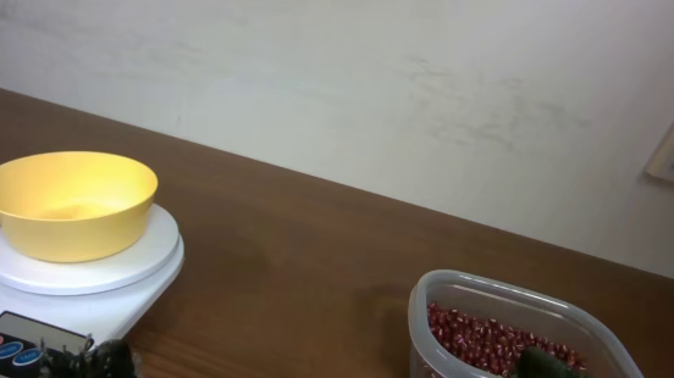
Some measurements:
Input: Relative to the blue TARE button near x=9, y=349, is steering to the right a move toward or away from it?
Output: away from
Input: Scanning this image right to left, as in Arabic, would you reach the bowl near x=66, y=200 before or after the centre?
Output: after
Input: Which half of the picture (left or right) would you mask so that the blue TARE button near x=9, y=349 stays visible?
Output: right
